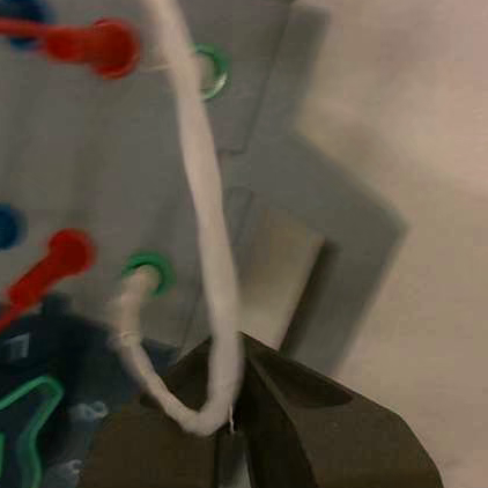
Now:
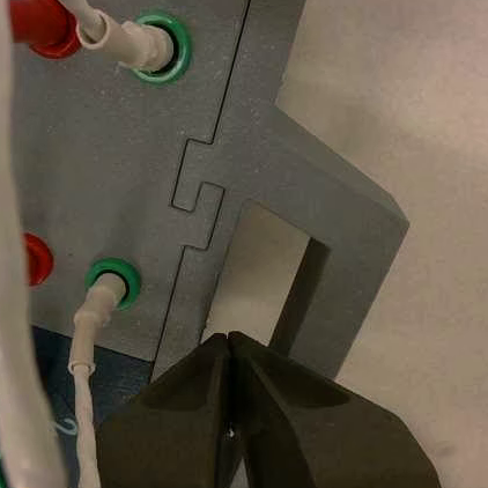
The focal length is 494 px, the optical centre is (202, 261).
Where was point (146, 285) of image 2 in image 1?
[177, 277]
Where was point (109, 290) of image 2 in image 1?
[148, 278]
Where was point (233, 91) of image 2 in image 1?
[261, 110]
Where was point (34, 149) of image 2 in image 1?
[87, 155]
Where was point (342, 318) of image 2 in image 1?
[352, 313]
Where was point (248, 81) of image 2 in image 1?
[275, 101]
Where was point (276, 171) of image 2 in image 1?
[297, 179]
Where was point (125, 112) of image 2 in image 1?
[168, 125]
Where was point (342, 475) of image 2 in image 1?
on the gripper
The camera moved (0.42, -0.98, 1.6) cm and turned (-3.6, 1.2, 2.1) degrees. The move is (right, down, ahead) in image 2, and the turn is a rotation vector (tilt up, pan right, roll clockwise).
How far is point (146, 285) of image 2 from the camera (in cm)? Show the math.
Same point in image 1: (177, 277)
Lens distortion: small
With the camera's turn undone = (177, 277) rotated by (3.6, -1.2, -2.1) degrees = (167, 247)
Disparity in y = 247 - 285 = -38 px
Pixels from centre = 247 - 261 = -14 px
Depth = (focal length · move down - pixels from centre · move ahead) / disparity = (494 · (-0.98) - (-14) · 1.6) / (-38) = (-484.12 - (-22.4)) / (-38) = -461.72 / (-38) = 12.2 cm
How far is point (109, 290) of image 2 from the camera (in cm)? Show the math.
Same point in image 1: (148, 278)
Lens distortion: small
With the camera's turn undone = (148, 278) rotated by (3.6, -1.2, -2.1) degrees = (138, 249)
Disparity in y = 249 - 290 = -41 px
Pixels from centre = 249 - 261 = -12 px
Depth = (focal length · move down - pixels from centre · move ahead) / disparity = (494 · (-0.98) - (-12) · 1.6) / (-41) = (-484.12 - (-19.2)) / (-41) = -464.92 / (-41) = 11.3 cm
